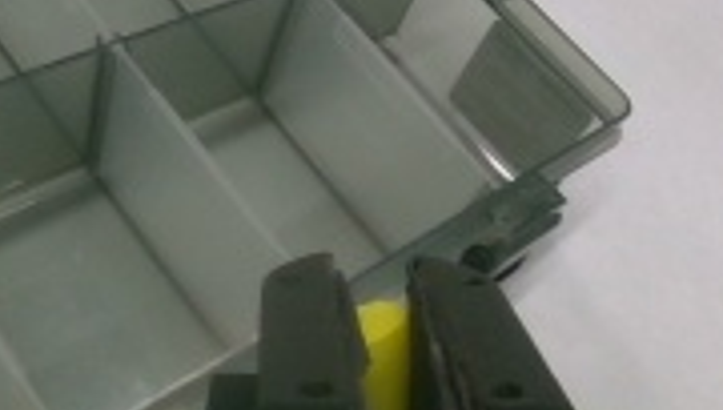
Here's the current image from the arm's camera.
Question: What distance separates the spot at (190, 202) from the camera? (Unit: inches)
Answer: 6.5 inches.

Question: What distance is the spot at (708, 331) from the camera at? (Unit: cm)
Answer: 23.4 centimetres.

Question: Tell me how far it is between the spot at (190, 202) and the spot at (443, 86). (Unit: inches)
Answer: 3.8 inches.

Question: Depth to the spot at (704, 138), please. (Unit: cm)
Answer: 27.8 centimetres.

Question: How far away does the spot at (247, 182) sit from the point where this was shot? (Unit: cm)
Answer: 20.8 centimetres.

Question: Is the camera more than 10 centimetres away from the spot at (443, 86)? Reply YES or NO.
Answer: YES.

